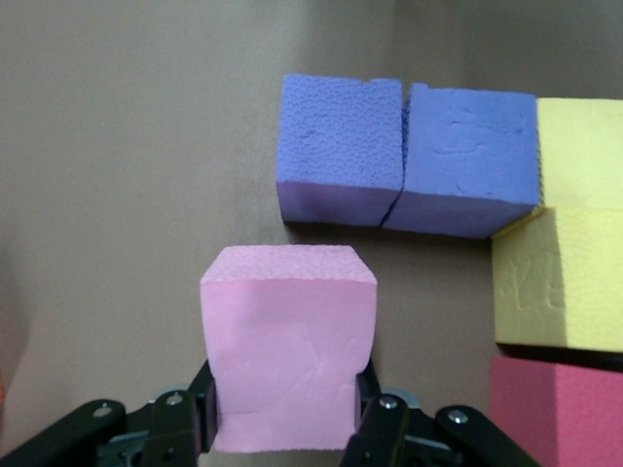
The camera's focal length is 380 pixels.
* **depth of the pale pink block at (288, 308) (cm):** 12.4
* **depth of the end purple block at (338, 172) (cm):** 17.2
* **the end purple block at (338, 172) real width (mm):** 57
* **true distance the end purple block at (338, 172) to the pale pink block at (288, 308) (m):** 0.074
